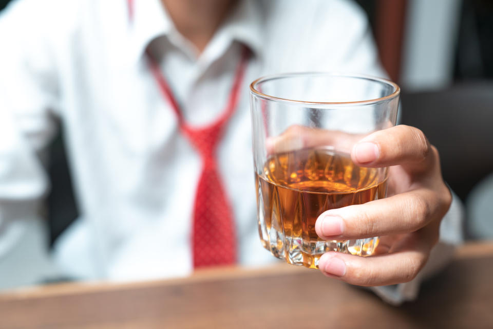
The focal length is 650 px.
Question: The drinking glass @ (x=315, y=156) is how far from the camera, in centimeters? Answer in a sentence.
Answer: The camera sees the drinking glass @ (x=315, y=156) at a depth of 35.6 cm.

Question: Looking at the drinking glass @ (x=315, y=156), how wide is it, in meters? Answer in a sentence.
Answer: For the drinking glass @ (x=315, y=156), the width is 0.073 m.

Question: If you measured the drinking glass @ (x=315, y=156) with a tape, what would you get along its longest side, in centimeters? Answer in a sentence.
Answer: The longest visible dimension of the drinking glass @ (x=315, y=156) is 10.3 cm.

